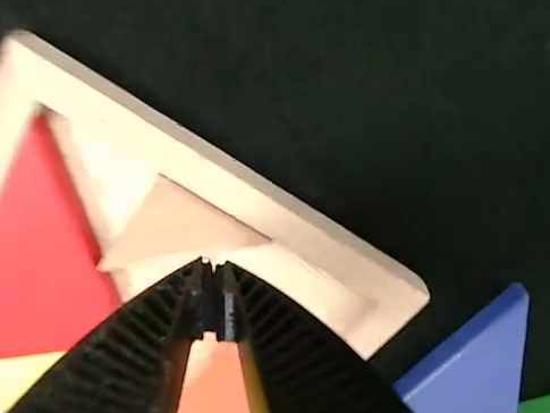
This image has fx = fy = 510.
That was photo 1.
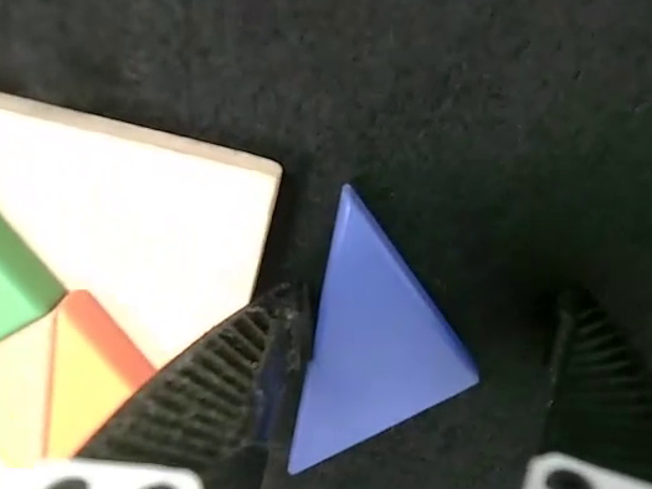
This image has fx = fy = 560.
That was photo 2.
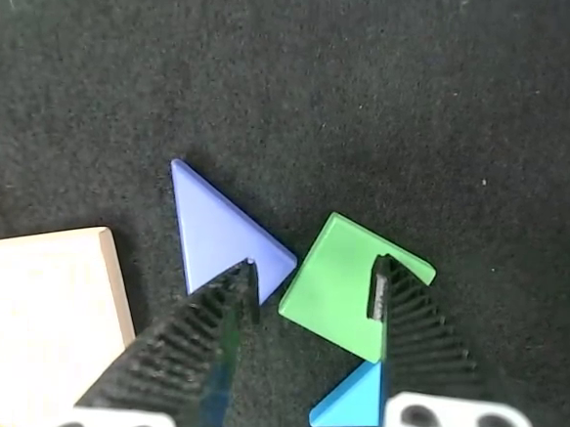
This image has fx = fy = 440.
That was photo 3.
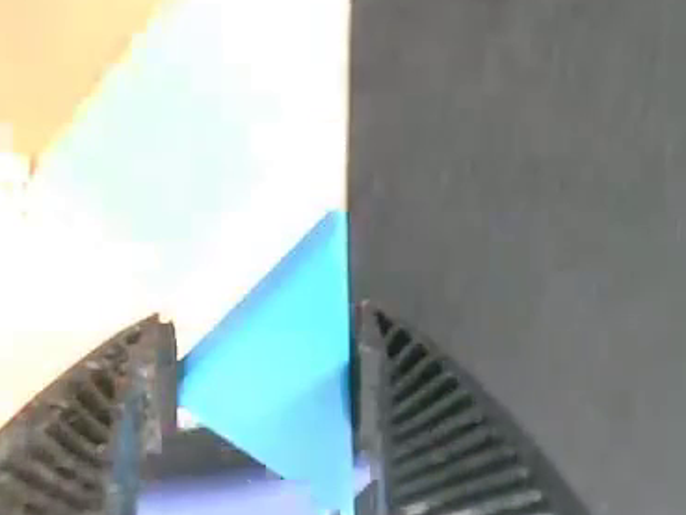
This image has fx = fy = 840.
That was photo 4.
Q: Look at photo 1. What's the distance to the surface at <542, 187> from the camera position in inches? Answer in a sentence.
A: Looking through the camera, the surface at <542, 187> is about 5.2 inches away.
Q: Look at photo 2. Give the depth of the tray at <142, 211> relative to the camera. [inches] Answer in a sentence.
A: The distance between the camera and the tray at <142, 211> comes out to 4.1 inches.
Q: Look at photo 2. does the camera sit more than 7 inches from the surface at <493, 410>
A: No.
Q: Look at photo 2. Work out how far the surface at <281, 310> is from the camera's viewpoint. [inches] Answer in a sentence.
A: The surface at <281, 310> sits 4.3 inches from the camera.
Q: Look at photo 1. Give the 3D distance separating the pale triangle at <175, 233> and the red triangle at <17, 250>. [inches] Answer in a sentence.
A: The pale triangle at <175, 233> and the red triangle at <17, 250> are 1.7 inches apart.
